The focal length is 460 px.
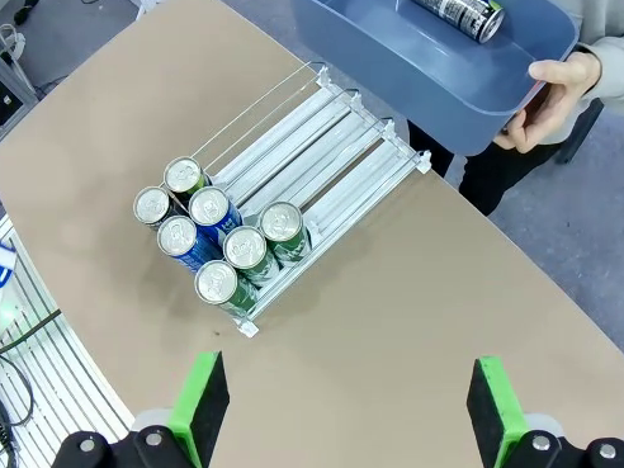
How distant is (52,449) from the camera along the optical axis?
0.733 m

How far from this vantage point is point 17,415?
2.484 ft

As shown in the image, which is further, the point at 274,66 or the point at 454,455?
the point at 274,66

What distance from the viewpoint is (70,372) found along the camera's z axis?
77.4 centimetres

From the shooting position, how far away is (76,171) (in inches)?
29.65

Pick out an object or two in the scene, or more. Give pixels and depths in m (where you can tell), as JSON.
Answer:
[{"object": "clear three-lane dispenser", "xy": [310, 143]}, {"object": "bin", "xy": [533, 31], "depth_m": 0.470}]

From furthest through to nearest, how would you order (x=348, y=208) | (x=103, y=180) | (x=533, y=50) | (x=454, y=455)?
(x=103, y=180), (x=348, y=208), (x=454, y=455), (x=533, y=50)

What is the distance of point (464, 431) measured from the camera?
57.4 cm

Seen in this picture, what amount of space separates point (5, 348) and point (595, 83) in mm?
1059

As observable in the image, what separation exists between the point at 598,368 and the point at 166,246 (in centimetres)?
64.2

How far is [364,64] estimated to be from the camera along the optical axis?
495 millimetres

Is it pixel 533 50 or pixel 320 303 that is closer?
pixel 533 50

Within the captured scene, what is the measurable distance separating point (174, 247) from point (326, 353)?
0.836 ft

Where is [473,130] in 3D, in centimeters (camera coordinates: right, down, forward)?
(16.6, -10.8, 44.2)

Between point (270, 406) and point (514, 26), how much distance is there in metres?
0.601

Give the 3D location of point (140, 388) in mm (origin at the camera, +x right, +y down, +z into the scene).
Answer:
(-262, 232, 630)

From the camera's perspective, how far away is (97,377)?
0.768m

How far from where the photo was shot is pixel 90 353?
64.9 cm
